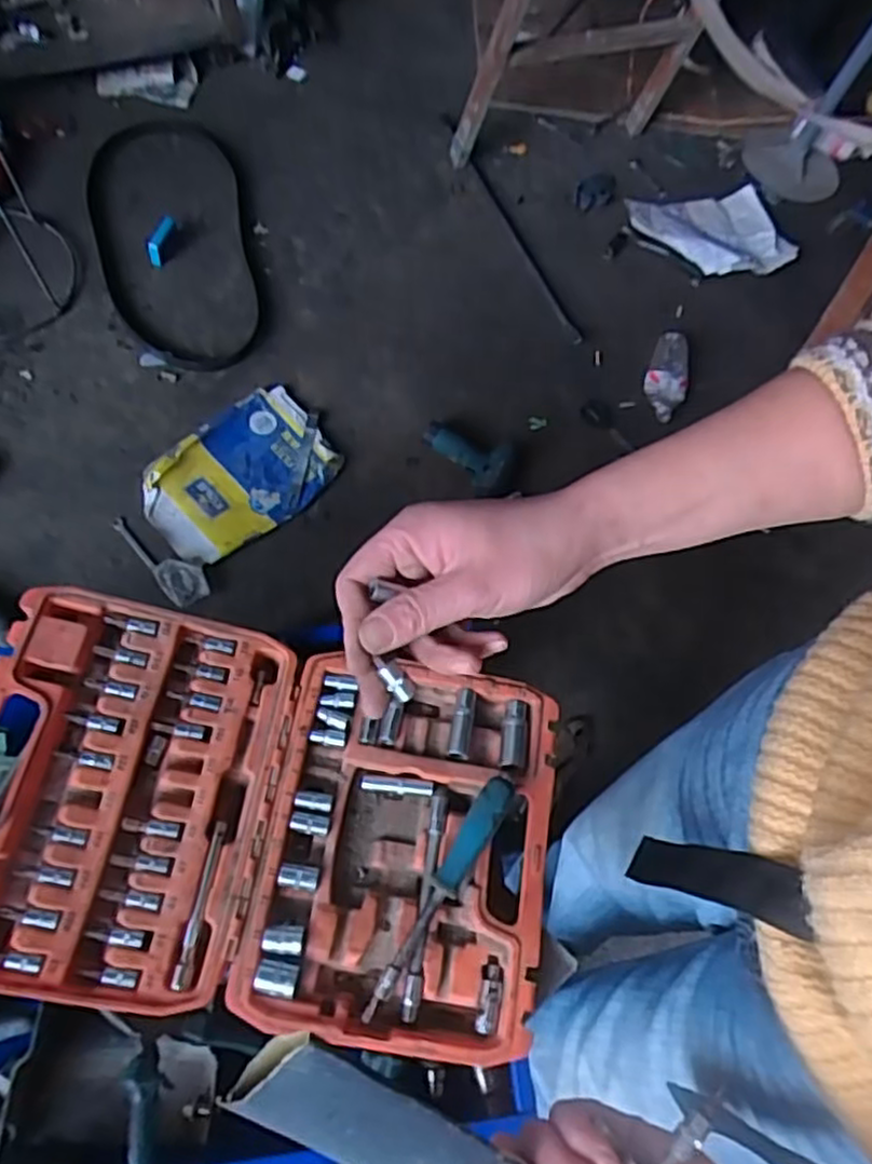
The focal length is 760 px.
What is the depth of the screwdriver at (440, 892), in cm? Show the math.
Edges: (507, 779), (362, 1021)
Physical size across the line of sight ≈ 18.2 cm
Size in the image = √((507 - 362)² + (1021 - 779)²) = 282 px
Distance from the camera = focal length × physical size / size in the image = 760 × 18.2 / 282 = 49.0 cm
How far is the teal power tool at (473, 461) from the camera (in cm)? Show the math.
Edges: (424, 437), (514, 465)
Physical size across the line of sight ≈ 17.9 cm
Size in the image = √((514 - 424)² + (465 - 437)²) = 94 px
Distance from the camera = focal length × physical size / size in the image = 760 × 17.9 / 94 = 144.7 cm
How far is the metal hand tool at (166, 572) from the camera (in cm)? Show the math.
Edges: (120, 517), (189, 607)
Physical size across the line of sight ≈ 19.2 cm
Size in the image = √((189 - 120)² + (607 - 517)²) = 113 px
Distance from the camera = focal length × physical size / size in the image = 760 × 19.2 / 113 = 129.1 cm
